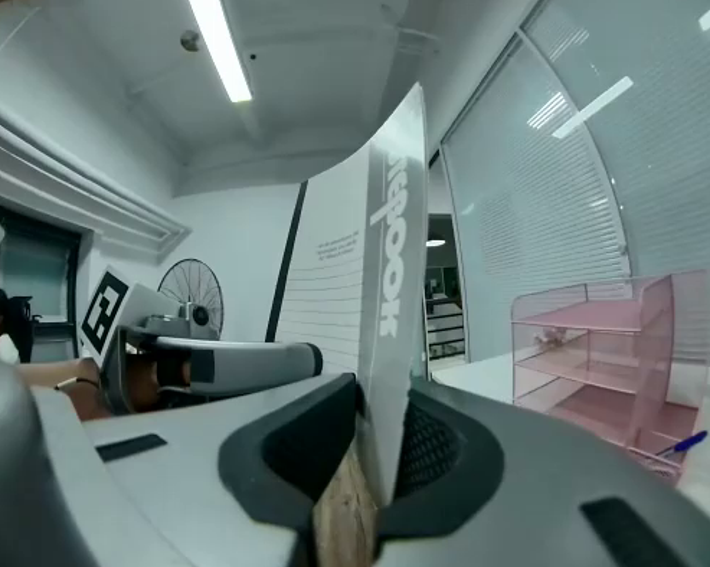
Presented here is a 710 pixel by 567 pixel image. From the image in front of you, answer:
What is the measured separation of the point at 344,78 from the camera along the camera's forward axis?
5.789 ft

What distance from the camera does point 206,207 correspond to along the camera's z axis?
92.03 inches

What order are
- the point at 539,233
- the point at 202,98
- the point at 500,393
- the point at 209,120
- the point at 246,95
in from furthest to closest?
the point at 209,120
the point at 202,98
the point at 246,95
the point at 539,233
the point at 500,393

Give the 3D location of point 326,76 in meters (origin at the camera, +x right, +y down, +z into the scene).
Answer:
(-0.330, -2.168, 1.730)

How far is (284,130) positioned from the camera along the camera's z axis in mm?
2446

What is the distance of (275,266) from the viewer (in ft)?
7.654

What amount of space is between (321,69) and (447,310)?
344.8 centimetres

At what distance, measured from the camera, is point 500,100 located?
2.743 feet

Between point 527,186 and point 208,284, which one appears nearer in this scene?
point 527,186

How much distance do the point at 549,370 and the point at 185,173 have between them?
149.55 inches

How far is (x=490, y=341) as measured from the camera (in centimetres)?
124.1

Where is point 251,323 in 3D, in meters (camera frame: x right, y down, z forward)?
(-1.148, 0.446, 2.288)

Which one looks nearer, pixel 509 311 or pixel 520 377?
pixel 520 377

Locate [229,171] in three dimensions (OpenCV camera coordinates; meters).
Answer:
(-1.630, -1.413, 2.391)

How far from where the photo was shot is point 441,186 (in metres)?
2.174

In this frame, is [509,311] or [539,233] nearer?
[539,233]

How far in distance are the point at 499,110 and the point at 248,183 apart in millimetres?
2636

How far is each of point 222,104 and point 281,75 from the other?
2.597 ft

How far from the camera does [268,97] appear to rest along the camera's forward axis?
74.34 inches

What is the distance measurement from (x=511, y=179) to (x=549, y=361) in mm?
1057

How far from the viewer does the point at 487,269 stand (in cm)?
123.7

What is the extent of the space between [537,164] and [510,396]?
100.4cm

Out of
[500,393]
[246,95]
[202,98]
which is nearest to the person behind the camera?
[500,393]
